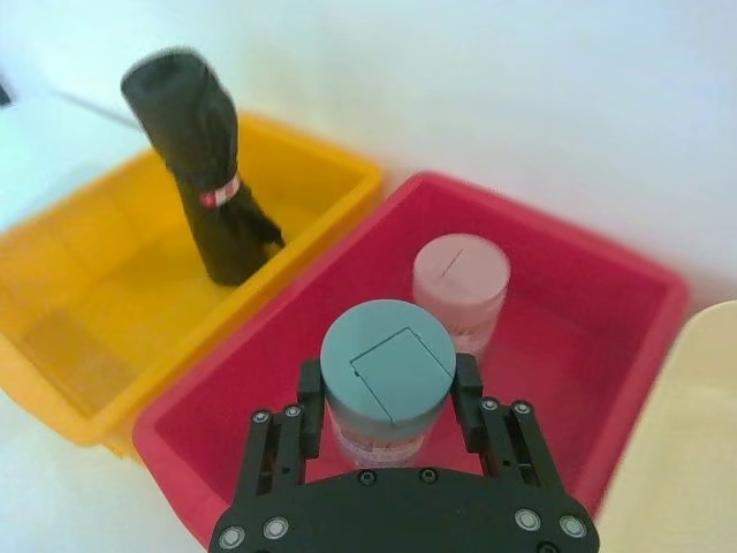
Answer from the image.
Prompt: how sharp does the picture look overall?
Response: pretty soft and blurry, especially the background

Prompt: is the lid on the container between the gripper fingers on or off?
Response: the lid is on.

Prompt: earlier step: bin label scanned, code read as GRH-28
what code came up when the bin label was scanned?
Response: GRH-28

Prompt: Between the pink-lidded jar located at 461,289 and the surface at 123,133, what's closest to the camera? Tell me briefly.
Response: The pink-lidded jar located at 461,289 sits closer.

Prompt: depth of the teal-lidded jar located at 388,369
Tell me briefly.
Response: Roughly 15.6 cm.

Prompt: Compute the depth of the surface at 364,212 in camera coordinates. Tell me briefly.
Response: Depth: 31.1 cm.

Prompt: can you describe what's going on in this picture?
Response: a black two-fingered gripper is around a container with a blue-green lid, over a red bin that also has a pink-lidded container in it. to the left is a yellow bin with a black wrapped bundle in it, and part of a cream-colored bin shows on the right. the bins sit on a pale surface by a white wall.

